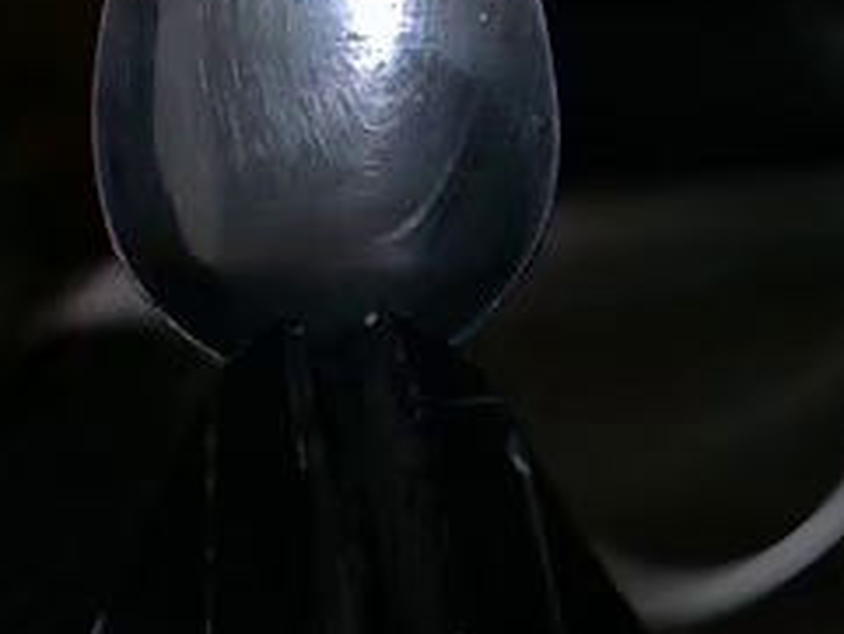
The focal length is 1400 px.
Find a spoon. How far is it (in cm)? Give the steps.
Location: (327, 43)
Opposite edges: (99, 43), (539, 10)
Size in the image = √((539 - 99)² + (43 - 10)²) = 441 px
Physical size ≈ 4.1 cm
Distance from the camera = focal length × physical size / size in the image = 1400 × 4.1 / 441 = 13.0 cm
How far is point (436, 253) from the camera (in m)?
0.125
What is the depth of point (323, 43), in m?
0.122
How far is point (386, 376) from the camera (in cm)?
9.5
